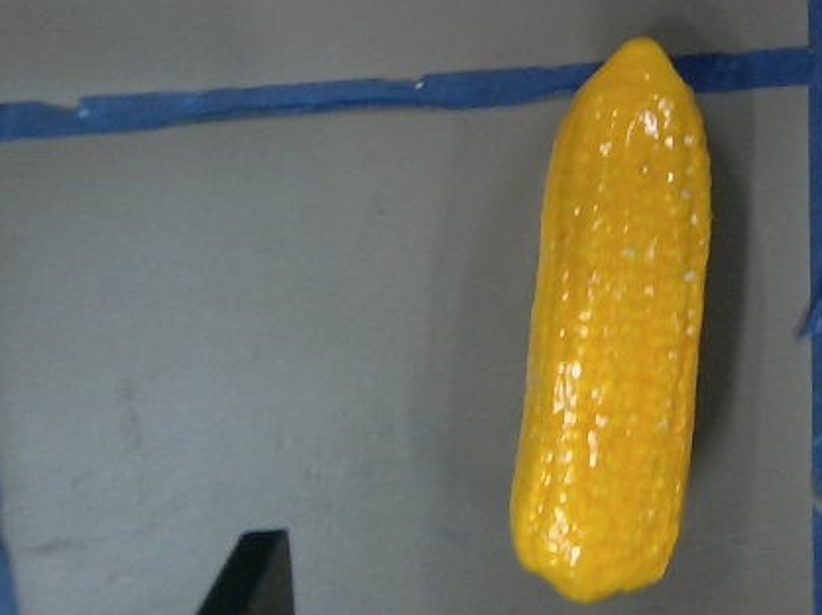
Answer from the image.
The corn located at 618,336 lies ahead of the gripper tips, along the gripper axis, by 4.7 centimeters.
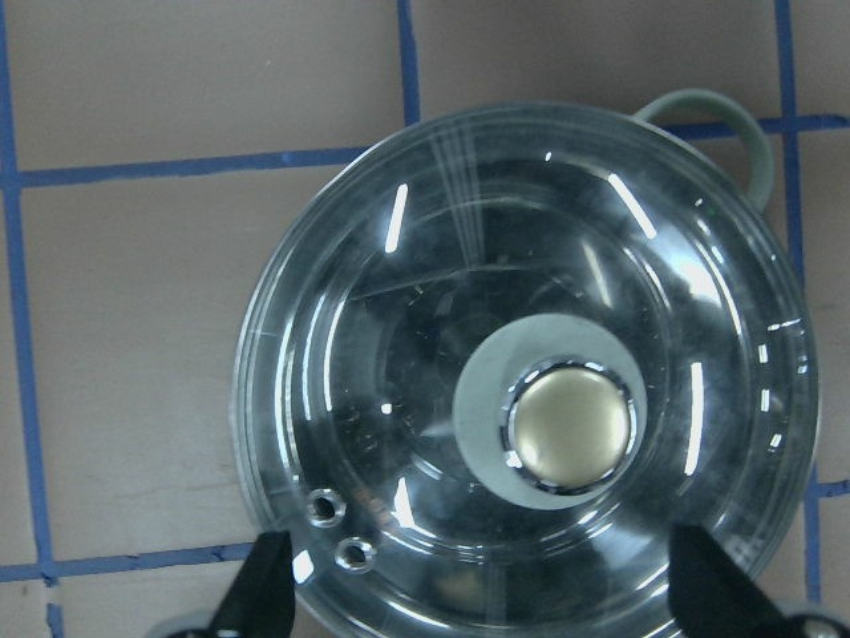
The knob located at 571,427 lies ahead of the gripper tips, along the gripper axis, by 3.4 centimeters.
